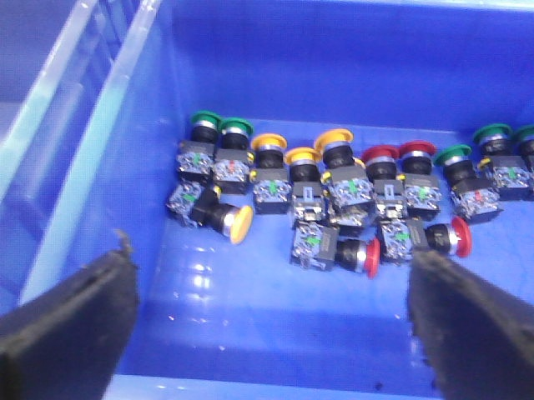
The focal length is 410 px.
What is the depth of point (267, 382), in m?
0.333
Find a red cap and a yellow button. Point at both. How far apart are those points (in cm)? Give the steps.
Red cap: at (385, 150), depth: about 41.4 cm
Yellow button: at (242, 224), depth: about 37.9 cm
Gap in the image plane: about 15.9 cm
Depth gap = 41.4 - 37.9 = 3.5 cm
Distance = sqrt(gap in the image plane^2 + depth gap^2) = sqrt(15.9^2 + 3.5^2) = 16.3 cm
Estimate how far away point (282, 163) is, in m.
0.415
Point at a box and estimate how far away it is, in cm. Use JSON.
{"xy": [238, 322], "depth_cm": 35.7}
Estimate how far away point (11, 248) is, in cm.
25.1
